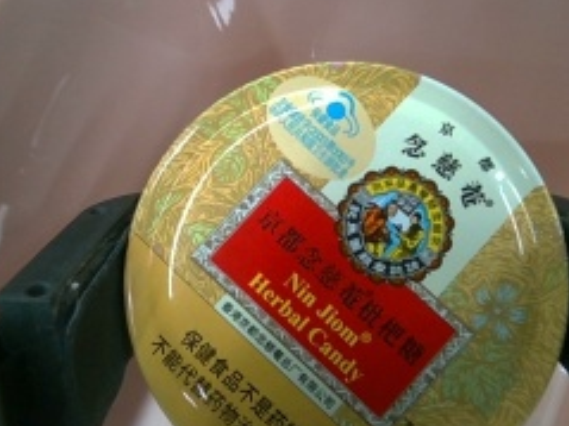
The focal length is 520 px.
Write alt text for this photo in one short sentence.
A round Nin Jiom Herbal Candy tin sits between dark gripper fingers against a pinkish surface.
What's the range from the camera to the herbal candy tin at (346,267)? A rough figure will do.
8 centimetres
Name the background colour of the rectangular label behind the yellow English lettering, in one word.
Red
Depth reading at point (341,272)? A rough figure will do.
8 centimetres
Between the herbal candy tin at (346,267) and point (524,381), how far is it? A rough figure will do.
3 centimetres
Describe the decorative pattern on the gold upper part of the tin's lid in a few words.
Swirling leaves and flowers
